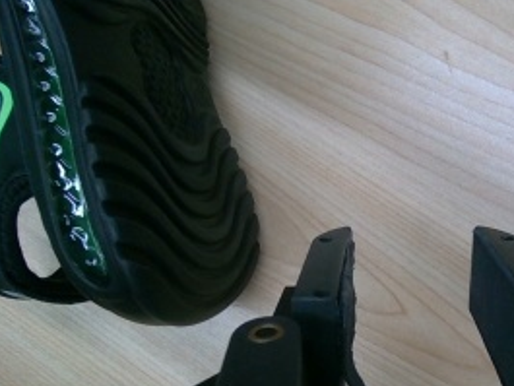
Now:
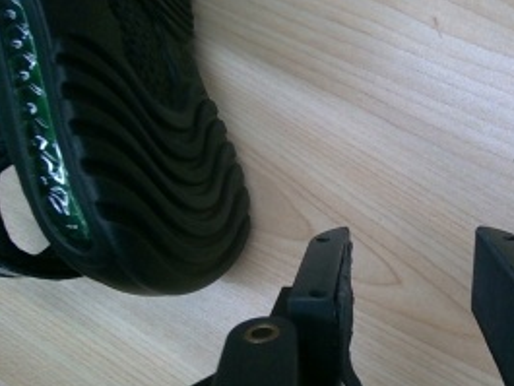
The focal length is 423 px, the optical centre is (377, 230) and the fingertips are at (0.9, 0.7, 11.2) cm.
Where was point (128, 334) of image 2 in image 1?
[136, 355]
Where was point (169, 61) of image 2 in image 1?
[185, 92]
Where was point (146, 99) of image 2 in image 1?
[164, 135]
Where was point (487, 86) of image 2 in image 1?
[495, 121]
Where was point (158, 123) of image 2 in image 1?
[174, 158]
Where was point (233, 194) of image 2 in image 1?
[244, 223]
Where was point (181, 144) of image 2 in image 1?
[196, 177]
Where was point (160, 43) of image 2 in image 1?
[177, 75]
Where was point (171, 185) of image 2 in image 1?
[186, 219]
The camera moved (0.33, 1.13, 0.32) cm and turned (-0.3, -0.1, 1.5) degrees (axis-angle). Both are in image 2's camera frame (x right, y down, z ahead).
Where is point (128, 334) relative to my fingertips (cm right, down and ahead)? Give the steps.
Same point in image 1: (136, 355)
Lens distortion: small
With the camera's turn undone = (136, 355) rotated by (0.3, 0.1, -1.5) degrees = (141, 359)
Parallax in y = 359 - 334 = 25 px
Pixels from centre = 359 - 230 = 129 px
Depth = (focal length * move down - pixels from centre * move ahead) / parallax = (423 * 1.13 - 129 * 0.32) / 25 = (477.99 - 41.28) / 25 = 436.71 / 25 = 17.5 cm
Right of the camera = (x - centre x) * depth / focal length = (128 - 377) * 17.5 / 423 = -10.3 cm
Down from the camera = (y - centre y) * depth / focal length = (334 - 230) * 17.5 / 423 = 4.3 cm
From the fingertips = (right, down, depth) - fingertips = (-10.3, 4.3, 17.5) - (0.9, 0.7, 11.2) = (-11.2, 3.6, 6.3) cm
Between the fingers? no
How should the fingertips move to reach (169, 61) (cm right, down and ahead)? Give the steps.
Same point in image 1: (185, 92)
Lens distortion: small
With the camera's turn undone = (185, 92) rotated by (0.3, 0.1, -1.5) degrees = (182, 95)
Parallax in y = 95 - 61 = 34 px
Pixels from centre = 95 - 230 = -135 px
Depth = (focal length * move down - pixels from centre * move ahead) / parallax = (423 * 1.13 - (-135) * 0.32) / 34 = (477.99 - (-43.2)) / 34 = 521.19 / 34 = 15.3 cm
Right of the camera = (x - centre x) * depth / focal length = (169 - 377) * 15.3 / 423 = -7.5 cm
Down from the camera = (y - centre y) * depth / focal length = (61 - 230) * 15.3 / 423 = -6.1 cm
From the fingertips = (right, down, depth) - fingertips = (-7.5, -6.1, 15.3) - (0.9, 0.7, 11.2) = (-8.4, -6.8, 4.1) cm
Between the fingers? no
